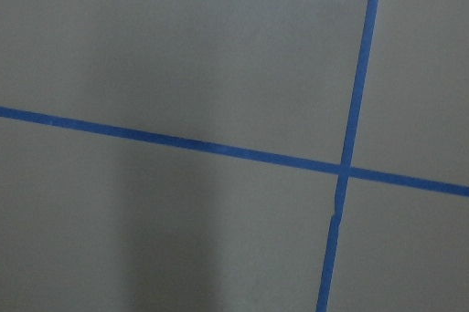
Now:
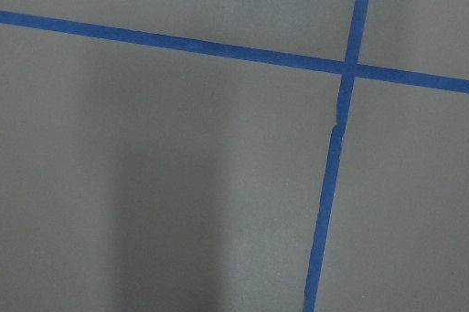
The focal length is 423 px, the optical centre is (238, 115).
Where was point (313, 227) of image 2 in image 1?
[315, 299]
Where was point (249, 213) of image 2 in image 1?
[262, 287]
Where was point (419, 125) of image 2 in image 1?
[399, 215]
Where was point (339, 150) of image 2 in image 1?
[336, 235]
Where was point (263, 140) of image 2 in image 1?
[275, 226]
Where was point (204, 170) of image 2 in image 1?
[225, 250]
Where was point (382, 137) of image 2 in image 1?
[370, 225]
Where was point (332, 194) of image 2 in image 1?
[330, 272]
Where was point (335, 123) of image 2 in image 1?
[333, 213]
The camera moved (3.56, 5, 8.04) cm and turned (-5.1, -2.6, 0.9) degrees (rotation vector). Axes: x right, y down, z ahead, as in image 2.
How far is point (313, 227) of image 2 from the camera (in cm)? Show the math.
In image 1: (315, 299)
Lens distortion: small
With the camera's turn undone = (315, 299) rotated by (5.1, 2.6, -0.9) degrees = (335, 256)
Parallax in y = 256 - 227 = 29 px
Pixels from centre = 256 - 115 = 141 px
Depth = (focal length * move down - pixels from centre * move ahead) / parallax = (423 * 5 - 141 * 8.04) / 29 = (2115 - 1133.64) / 29 = 981.36 / 29 = 33.8 cm
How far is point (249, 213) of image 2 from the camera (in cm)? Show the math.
In image 1: (262, 287)
Lens distortion: small
With the camera's turn undone = (262, 287) rotated by (5.1, 2.6, -0.9) degrees = (283, 245)
Parallax in x = 283 - 249 = 34 px
Pixels from centre = 283 - 238 = 45 px
Depth = (focal length * move right - pixels from centre * move ahead) / parallax = (423 * 3.56 - 45 * 8.04) / 34 = (1505.88 - 361.8) / 34 = 1144.08 / 34 = 33.6 cm
